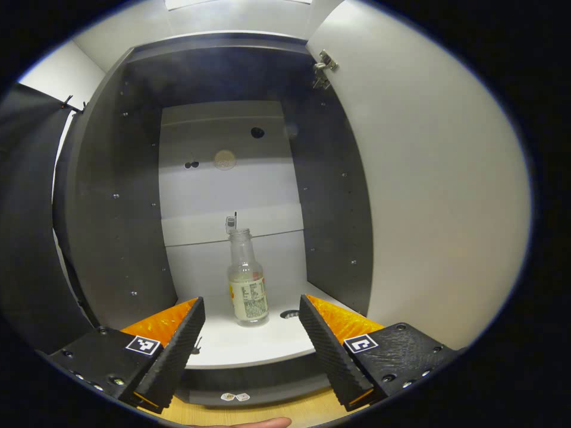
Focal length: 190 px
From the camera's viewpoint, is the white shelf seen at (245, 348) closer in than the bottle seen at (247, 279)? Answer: yes
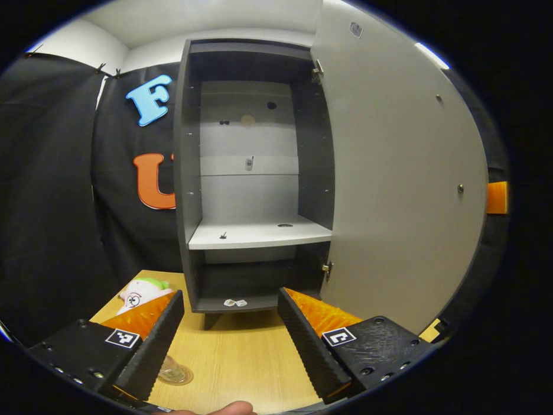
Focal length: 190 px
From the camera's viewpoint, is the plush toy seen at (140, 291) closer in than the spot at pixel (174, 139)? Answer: no
